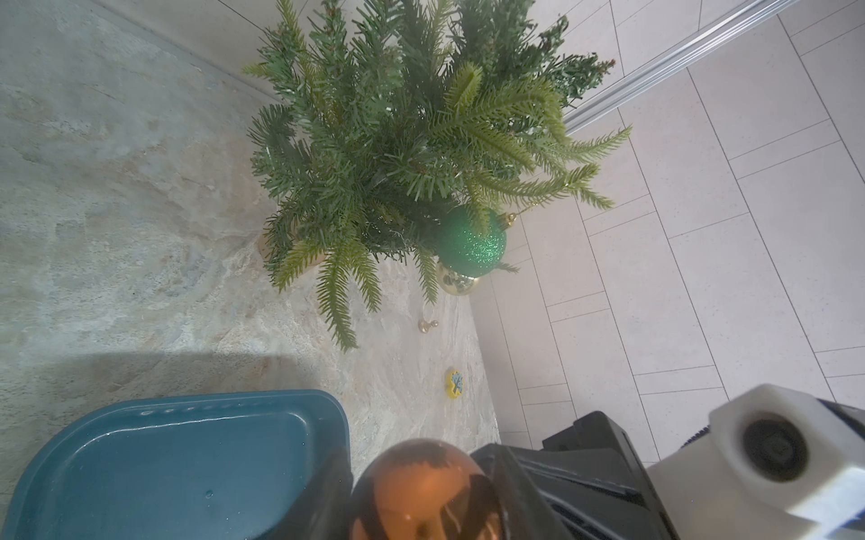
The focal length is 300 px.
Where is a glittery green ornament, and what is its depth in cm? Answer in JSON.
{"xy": [470, 252], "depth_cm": 23.6}
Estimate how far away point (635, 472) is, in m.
0.142
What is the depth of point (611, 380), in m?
0.657
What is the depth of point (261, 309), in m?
0.379
